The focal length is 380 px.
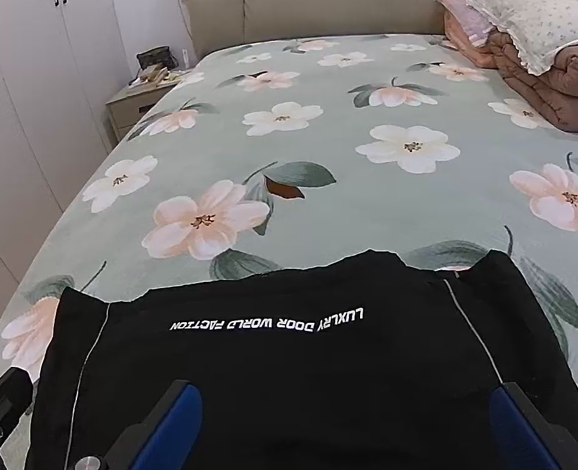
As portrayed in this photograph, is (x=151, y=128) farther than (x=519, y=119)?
Yes

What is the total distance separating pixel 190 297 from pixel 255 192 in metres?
0.307

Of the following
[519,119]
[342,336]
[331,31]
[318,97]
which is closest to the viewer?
[342,336]

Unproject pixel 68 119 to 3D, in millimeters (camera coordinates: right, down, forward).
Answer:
(-1035, -555, 1508)

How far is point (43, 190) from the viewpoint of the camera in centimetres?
137.5

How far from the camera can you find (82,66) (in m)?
1.555

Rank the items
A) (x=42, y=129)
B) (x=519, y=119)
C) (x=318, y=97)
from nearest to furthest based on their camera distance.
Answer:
(x=519, y=119) < (x=318, y=97) < (x=42, y=129)

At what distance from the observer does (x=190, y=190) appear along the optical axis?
2.233ft

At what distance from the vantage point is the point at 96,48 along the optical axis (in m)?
1.633

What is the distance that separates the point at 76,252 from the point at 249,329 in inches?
18.08

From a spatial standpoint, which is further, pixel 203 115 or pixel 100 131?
pixel 100 131

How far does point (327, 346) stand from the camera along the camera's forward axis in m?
0.294

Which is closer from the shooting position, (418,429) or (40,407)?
(418,429)

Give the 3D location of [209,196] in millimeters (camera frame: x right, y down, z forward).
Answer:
(-139, -68, 656)

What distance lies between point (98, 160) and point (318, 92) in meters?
1.305

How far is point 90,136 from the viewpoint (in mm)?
1692

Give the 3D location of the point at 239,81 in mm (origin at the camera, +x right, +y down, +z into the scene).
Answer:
(-178, -514, 1202)

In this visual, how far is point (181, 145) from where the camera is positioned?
0.854m

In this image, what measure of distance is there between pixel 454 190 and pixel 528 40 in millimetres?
606

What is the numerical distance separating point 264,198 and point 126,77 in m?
1.820

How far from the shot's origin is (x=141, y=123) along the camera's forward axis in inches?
41.70

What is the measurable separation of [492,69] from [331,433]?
4.242 ft

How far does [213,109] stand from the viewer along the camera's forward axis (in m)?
1.010
